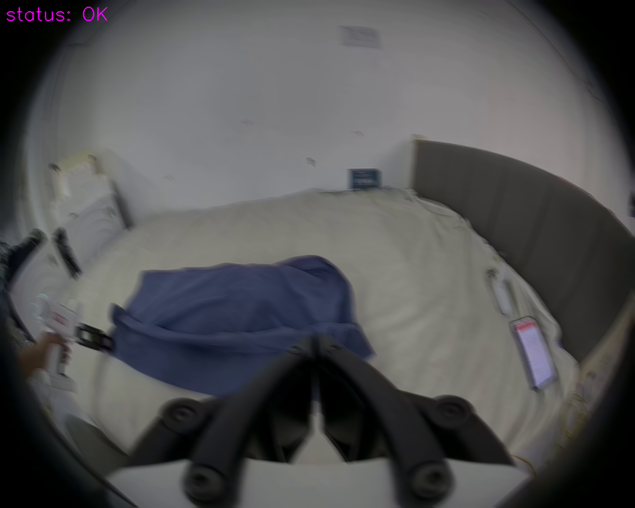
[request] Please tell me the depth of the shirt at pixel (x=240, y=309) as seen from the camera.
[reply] 34.1 cm.
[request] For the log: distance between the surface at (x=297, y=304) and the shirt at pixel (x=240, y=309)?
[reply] 11.6 cm.
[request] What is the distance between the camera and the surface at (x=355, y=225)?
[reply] 61.0 cm.
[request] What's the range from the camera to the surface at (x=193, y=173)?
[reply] 96.0 cm.
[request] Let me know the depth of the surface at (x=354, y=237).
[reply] 54.6 cm.
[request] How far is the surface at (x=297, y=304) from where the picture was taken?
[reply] 34.0 cm.
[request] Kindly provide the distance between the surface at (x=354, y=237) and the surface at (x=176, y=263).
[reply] 58.0 cm.
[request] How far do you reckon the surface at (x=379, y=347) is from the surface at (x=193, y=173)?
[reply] 131.0 cm.
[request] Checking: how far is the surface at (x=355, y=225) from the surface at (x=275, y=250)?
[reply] 27.2 cm.
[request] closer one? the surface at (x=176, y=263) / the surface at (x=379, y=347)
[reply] The surface at (x=379, y=347).
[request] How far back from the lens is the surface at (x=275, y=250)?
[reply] 52.6 cm.
